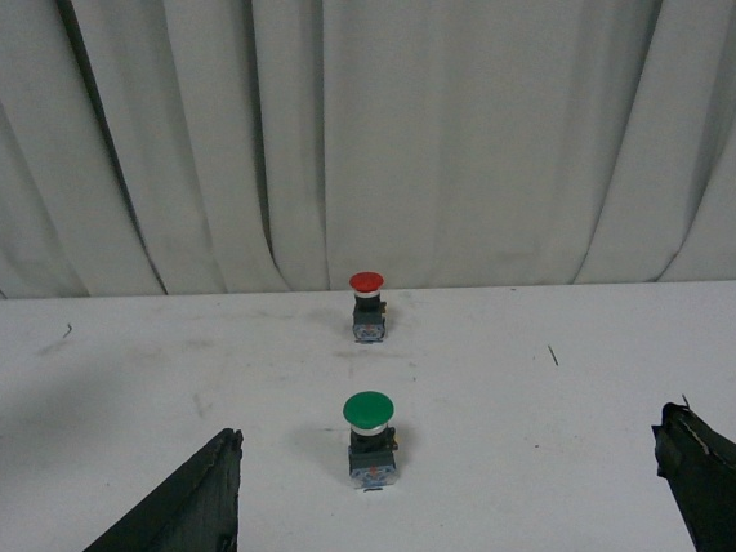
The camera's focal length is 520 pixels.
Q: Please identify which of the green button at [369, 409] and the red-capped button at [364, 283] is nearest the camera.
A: the green button
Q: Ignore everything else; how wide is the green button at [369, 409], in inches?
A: around 1.4 inches
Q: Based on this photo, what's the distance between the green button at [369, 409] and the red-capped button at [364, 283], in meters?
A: around 0.216 meters
